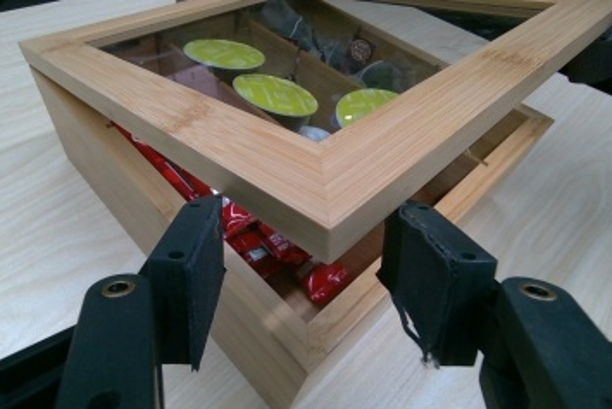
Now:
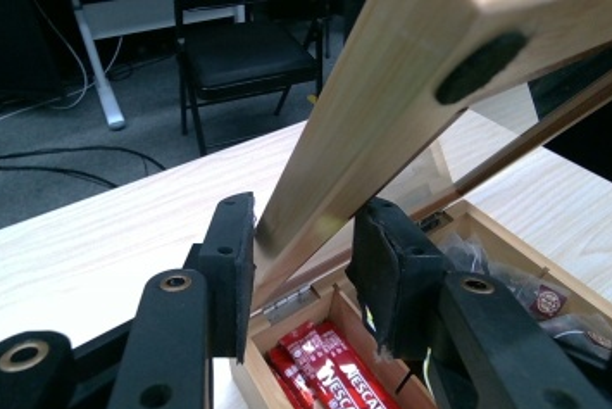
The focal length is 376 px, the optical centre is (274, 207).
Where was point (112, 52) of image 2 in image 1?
out of view
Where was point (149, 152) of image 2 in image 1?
hidden
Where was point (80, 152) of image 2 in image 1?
out of view
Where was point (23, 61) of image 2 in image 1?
out of view
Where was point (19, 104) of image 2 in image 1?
out of view
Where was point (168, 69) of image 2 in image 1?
out of view
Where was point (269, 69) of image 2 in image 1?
out of view
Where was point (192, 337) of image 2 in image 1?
on the gripper
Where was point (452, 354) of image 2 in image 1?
on the gripper
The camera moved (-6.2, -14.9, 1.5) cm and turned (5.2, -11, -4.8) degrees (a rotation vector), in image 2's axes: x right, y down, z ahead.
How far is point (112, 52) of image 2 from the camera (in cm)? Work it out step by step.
Same point in image 1: out of view, so can't triangulate
Depth ≈ 185.7 cm
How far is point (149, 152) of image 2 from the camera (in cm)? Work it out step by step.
Same point in image 1: hidden, so can't triangulate
Depth ≈ 150.0 cm
